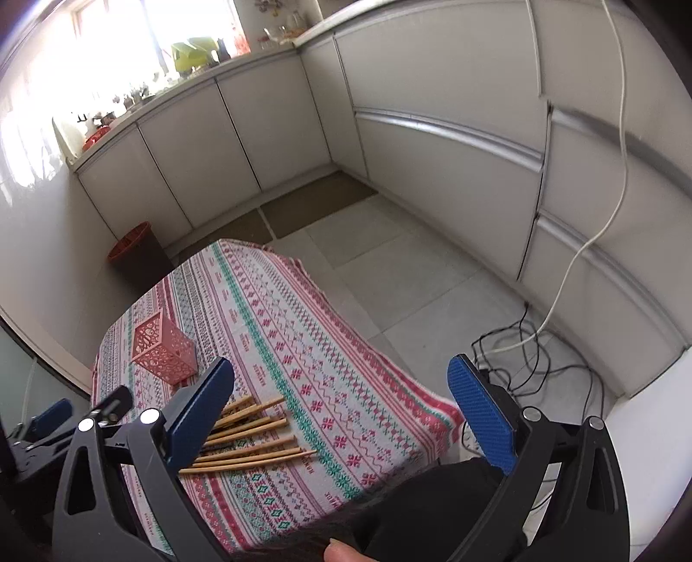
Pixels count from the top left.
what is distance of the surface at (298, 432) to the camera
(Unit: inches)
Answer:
Around 11.1 in
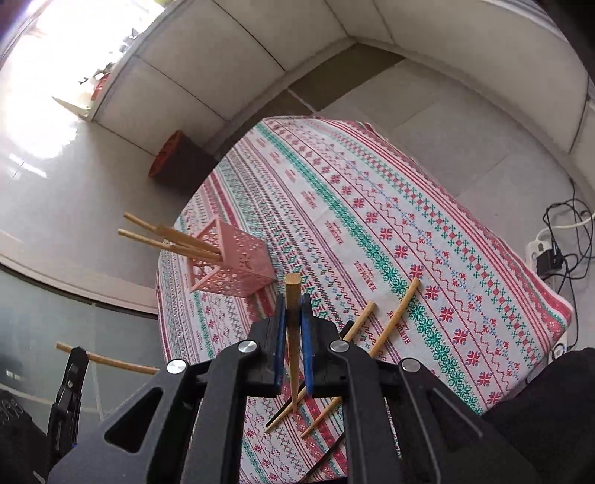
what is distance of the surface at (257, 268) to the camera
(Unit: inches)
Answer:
Around 11.6 in
